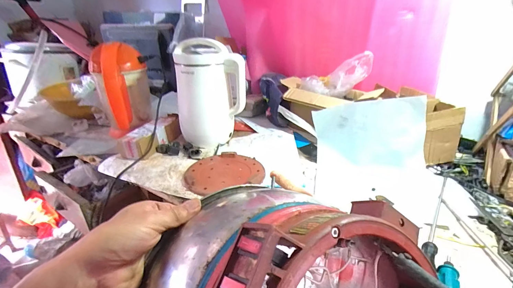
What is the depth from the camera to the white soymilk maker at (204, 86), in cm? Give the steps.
Edges: (202, 37), (213, 148)
Physical span across the view ≈ 34.3 cm
Span in the image = √((213 - 202)² + (148 - 37)²) = 112 px
Focal length ≈ 260 px
Distance = focal length × physical span / span in the image = 260 × 34.3 / 112 = 79.6 cm
